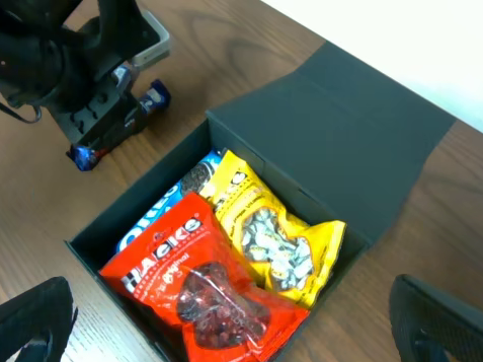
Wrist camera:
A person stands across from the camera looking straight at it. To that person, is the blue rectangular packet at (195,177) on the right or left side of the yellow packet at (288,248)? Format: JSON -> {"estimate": "right"}
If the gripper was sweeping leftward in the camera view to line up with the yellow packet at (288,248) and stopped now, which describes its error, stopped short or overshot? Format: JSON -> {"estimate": "overshot"}
